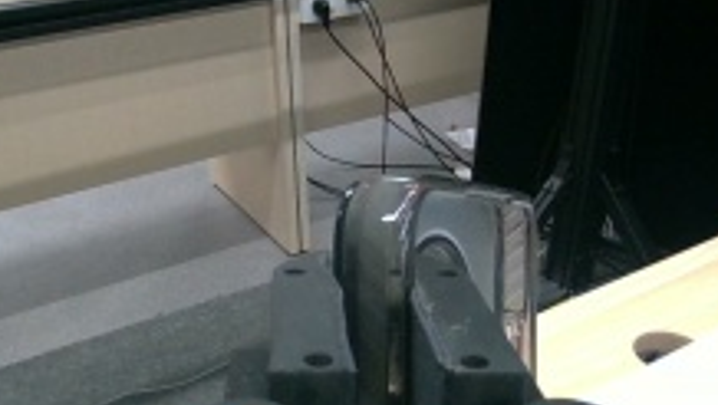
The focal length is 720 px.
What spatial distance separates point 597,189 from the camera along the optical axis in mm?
1550

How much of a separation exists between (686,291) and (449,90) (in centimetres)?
138.0

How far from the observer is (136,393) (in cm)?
143.8

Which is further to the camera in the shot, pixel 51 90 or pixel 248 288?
pixel 248 288

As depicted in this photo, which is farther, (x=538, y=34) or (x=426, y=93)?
(x=426, y=93)

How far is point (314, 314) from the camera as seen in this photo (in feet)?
0.299

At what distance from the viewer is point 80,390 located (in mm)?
1445

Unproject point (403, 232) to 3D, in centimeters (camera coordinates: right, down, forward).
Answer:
(0.6, 0.4, 10.5)

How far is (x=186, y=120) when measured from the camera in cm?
160.3

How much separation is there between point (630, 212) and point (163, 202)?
1.354 m

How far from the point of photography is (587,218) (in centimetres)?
157.9

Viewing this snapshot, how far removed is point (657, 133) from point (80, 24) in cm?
107.6

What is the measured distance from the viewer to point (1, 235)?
2058 millimetres

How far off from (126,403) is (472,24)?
1229mm

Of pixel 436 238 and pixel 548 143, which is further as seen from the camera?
pixel 548 143

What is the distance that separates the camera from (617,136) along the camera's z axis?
4.926ft

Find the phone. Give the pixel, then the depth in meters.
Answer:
(429, 222), 0.112 meters

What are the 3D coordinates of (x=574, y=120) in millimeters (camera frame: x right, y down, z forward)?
(441, -166, 1528)
